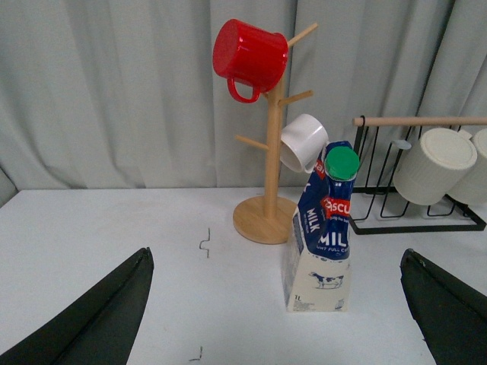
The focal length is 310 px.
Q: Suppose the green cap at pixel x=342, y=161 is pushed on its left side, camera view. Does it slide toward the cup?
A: no
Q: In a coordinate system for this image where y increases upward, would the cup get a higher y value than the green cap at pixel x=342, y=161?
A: yes
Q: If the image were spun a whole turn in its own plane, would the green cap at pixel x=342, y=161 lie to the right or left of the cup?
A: right
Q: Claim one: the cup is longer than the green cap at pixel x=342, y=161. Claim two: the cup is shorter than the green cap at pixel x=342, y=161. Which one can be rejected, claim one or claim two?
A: claim two
